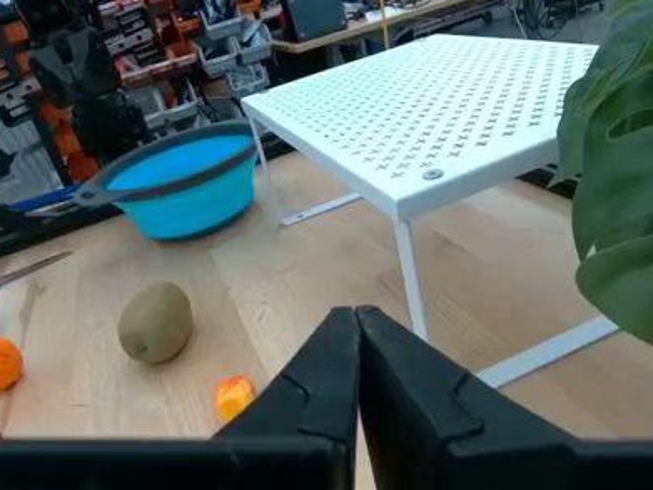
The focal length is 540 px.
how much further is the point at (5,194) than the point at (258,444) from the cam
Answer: Looks like 348.7 centimetres.
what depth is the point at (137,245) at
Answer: Close to 61.1 centimetres.
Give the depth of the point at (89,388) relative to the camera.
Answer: Roughly 39.7 centimetres.
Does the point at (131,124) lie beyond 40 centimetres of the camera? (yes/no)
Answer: yes
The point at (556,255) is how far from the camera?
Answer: It's about 41.3 centimetres away.
